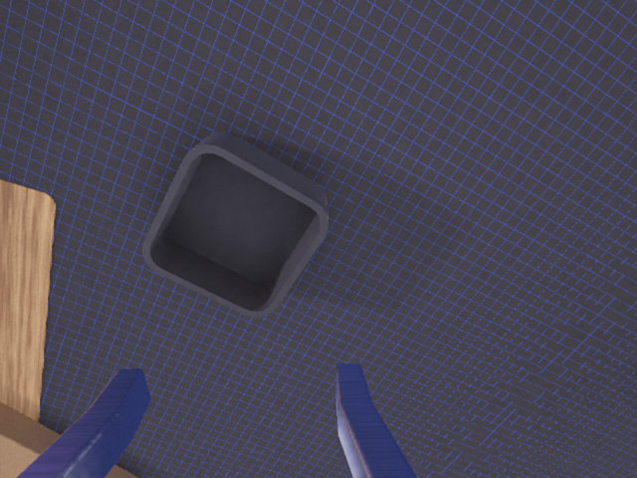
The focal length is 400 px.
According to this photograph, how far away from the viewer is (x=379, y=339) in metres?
0.33

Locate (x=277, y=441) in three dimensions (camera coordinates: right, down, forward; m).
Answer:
(-0.038, 0.189, 0.375)

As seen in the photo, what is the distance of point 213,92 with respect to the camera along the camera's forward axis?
0.803ft

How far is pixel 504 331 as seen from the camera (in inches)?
12.77

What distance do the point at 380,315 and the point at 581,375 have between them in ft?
0.62

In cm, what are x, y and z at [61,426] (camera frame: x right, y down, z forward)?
(-23.2, 16.9, 36.3)

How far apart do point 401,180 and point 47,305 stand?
0.28 meters

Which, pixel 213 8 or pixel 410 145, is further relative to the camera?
pixel 410 145

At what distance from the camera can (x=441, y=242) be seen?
0.951ft

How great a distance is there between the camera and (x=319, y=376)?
342mm

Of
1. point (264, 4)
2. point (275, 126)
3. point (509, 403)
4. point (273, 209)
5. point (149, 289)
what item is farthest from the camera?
point (509, 403)

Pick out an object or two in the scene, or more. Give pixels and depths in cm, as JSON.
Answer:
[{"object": "tray", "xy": [237, 225], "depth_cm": 27.9}]

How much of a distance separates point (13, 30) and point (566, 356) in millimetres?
451

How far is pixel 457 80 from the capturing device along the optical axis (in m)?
0.24

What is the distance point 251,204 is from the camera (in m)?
0.27

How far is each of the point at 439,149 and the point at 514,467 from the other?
1.089 feet

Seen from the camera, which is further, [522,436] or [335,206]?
[522,436]

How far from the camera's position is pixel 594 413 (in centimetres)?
36.5
